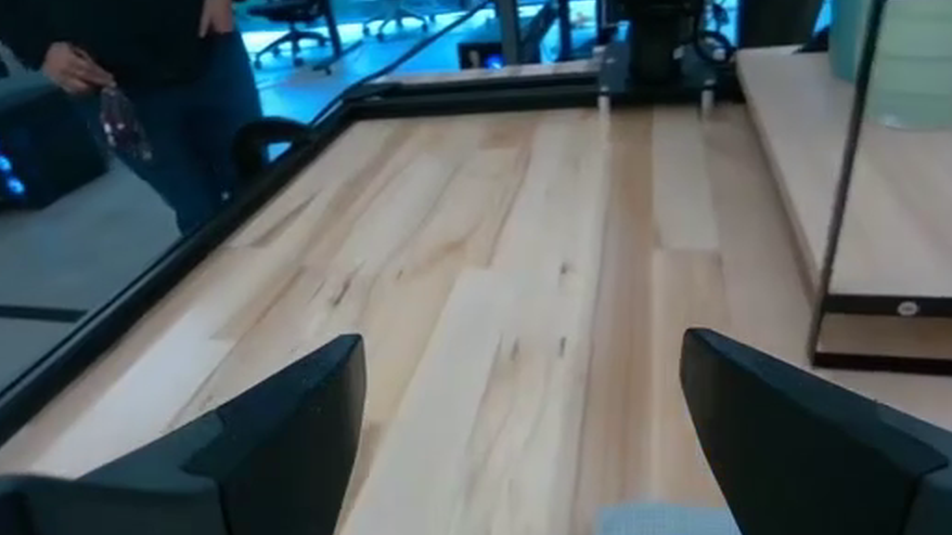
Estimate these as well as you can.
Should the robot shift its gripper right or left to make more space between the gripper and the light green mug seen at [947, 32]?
left

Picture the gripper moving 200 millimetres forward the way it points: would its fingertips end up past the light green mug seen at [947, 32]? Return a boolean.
False

